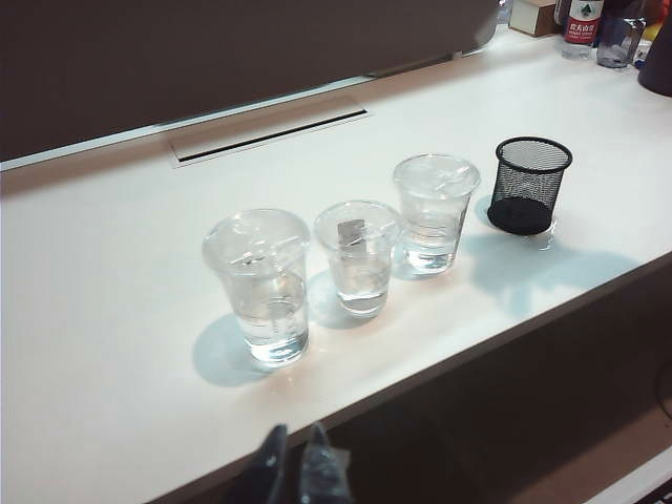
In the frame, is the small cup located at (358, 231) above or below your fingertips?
above

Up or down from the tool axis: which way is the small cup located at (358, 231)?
down

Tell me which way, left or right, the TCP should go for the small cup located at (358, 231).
right

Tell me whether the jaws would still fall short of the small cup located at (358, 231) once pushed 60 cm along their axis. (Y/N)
N

